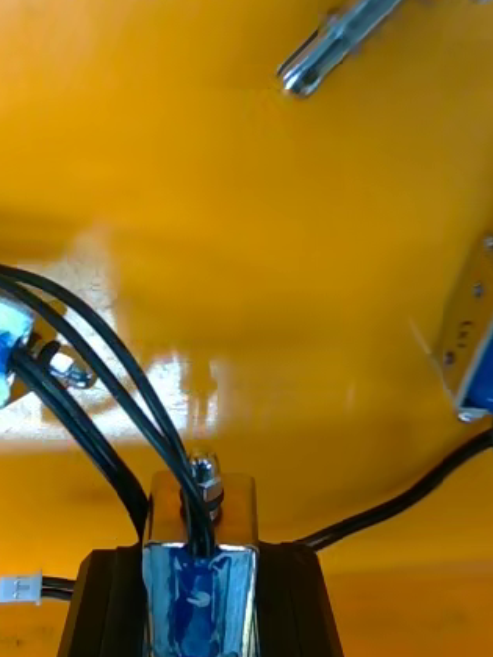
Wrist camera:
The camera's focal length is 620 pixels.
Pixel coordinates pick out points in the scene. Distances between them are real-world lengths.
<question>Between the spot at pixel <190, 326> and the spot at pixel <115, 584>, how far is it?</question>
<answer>Around 4.4 cm.</answer>
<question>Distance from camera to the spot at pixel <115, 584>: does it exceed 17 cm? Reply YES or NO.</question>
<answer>NO</answer>
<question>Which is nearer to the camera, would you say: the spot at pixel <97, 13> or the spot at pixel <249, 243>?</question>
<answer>Looks like the spot at pixel <97, 13>.</answer>
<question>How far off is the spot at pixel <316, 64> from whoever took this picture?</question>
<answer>7.8 cm from the camera.</answer>
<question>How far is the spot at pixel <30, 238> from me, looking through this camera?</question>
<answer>I'd say 9.9 cm.</answer>
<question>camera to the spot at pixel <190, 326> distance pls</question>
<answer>It's about 11.2 cm away.</answer>
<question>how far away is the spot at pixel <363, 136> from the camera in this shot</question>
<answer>The camera is 9.4 cm from the spot at pixel <363, 136>.</answer>
